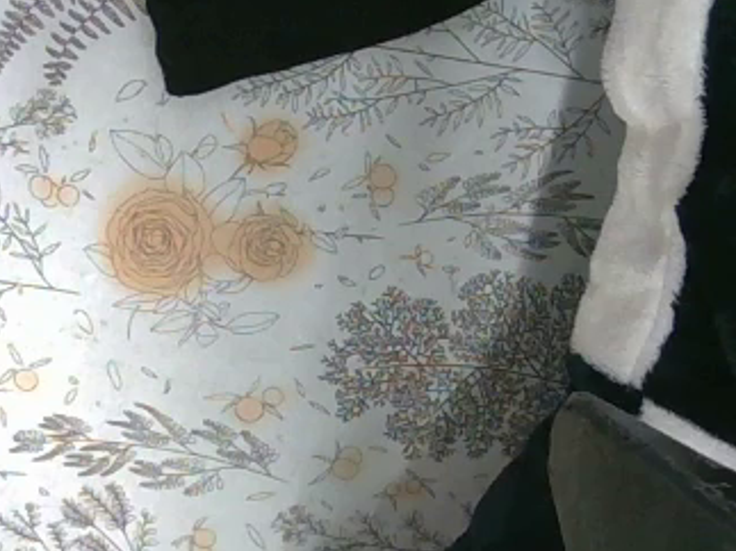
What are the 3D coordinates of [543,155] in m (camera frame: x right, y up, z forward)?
(0.066, 0.046, 0.390)

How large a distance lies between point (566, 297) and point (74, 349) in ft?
0.65

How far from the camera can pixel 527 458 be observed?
332 mm

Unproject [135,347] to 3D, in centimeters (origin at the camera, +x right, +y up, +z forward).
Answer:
(-9.2, -2.8, 38.3)

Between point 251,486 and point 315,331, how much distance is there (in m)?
0.07

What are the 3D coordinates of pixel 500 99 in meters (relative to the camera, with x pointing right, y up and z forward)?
(0.049, 0.067, 0.382)

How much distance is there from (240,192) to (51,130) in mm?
74

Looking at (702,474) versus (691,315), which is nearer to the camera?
(702,474)

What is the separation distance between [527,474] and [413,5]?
0.17 metres

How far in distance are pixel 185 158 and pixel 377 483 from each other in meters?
0.16

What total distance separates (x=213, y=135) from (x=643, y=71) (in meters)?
0.16

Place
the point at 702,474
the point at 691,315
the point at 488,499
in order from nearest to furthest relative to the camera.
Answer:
the point at 702,474, the point at 691,315, the point at 488,499

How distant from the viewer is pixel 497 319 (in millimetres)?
403

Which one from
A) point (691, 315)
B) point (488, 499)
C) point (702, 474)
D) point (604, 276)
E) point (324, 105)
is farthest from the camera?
point (324, 105)

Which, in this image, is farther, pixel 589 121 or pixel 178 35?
pixel 589 121

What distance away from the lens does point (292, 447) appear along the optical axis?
15.85 inches

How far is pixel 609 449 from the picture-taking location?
0.412 feet

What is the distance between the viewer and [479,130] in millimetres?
383

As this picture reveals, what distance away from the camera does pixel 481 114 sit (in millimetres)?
382

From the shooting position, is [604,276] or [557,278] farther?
[557,278]

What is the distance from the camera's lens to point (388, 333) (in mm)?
397

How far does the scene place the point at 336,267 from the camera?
387 mm

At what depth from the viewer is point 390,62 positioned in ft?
1.22
